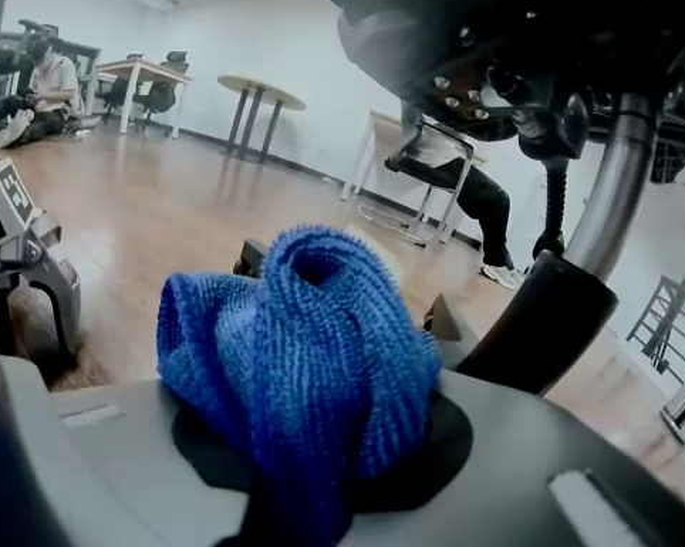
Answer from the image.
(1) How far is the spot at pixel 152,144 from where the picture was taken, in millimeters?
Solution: 1182 mm, roughly.
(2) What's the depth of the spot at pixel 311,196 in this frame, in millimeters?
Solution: Close to 1352 mm.
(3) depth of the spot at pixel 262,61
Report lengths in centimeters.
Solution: Close to 177.0 cm.
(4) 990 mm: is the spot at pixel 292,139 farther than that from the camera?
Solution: yes
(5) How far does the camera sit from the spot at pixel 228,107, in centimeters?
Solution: Around 196.4 cm.
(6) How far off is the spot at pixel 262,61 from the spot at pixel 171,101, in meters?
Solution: The distance is about 1.297 m.
